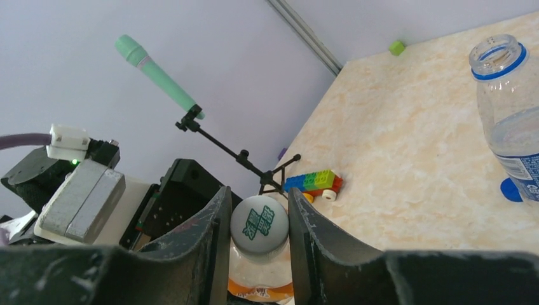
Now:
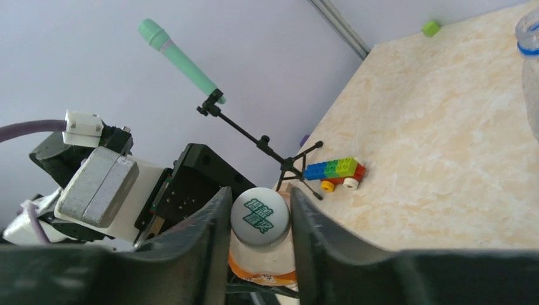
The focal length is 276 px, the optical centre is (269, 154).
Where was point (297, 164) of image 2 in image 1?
[276, 177]
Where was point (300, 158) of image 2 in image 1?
[279, 171]
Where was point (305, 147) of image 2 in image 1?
[283, 161]
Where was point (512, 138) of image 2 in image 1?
[472, 149]
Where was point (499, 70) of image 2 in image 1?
[458, 88]
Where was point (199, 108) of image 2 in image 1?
[178, 123]
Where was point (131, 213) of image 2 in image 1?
[116, 231]
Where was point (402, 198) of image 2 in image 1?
[377, 208]
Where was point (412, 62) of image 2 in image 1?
[381, 79]
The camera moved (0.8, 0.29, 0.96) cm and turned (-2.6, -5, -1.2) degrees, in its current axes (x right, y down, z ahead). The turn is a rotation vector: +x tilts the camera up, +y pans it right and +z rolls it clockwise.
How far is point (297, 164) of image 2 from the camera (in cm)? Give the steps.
In image 1: (276, 177)
Lens distortion: small
With the camera's turn undone = (276, 177) rotated by (2.6, 5, 1.2) degrees = (300, 165)
Shift in x = 300 - 297 = 3 px, too small to triangulate
Depth ~ 73.2 cm
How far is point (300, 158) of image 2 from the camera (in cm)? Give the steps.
In image 1: (279, 171)
Lens distortion: small
With the camera's turn undone = (279, 171) rotated by (2.6, 5, 1.2) degrees = (303, 159)
Shift in x = 303 - 300 = 3 px, too small to triangulate
Depth ~ 74.2 cm
